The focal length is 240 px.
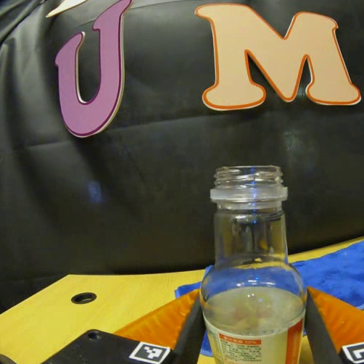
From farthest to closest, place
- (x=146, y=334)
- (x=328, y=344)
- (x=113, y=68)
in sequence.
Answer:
(x=113, y=68) → (x=146, y=334) → (x=328, y=344)

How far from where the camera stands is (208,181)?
16.06 inches

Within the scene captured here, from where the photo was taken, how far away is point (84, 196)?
45.3cm

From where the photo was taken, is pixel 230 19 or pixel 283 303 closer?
pixel 283 303

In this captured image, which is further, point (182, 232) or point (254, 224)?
point (182, 232)

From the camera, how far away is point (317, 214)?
0.387 metres

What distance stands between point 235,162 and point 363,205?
0.959ft

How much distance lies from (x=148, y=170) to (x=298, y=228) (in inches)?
12.27

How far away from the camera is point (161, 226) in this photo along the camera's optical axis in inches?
17.07

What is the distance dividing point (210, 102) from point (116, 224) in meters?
0.314

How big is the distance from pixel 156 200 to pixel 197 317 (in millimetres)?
328

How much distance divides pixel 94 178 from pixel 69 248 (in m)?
0.196

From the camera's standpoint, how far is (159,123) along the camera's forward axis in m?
0.410

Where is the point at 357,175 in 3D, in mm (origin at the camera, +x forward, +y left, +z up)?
(364, -345, 19)

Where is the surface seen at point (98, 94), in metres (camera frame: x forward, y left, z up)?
(0.380, 0.163, 0.174)

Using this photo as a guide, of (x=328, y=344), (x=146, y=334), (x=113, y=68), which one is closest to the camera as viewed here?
(x=328, y=344)

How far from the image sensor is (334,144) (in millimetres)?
370

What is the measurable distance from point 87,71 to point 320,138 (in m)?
0.505

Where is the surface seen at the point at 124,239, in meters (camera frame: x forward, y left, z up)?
(0.450, 0.121, -0.126)

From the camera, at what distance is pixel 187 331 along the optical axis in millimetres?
90

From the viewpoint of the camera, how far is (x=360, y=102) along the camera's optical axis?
35.4 cm

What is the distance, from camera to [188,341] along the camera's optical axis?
0.084m

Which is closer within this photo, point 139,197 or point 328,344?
point 328,344
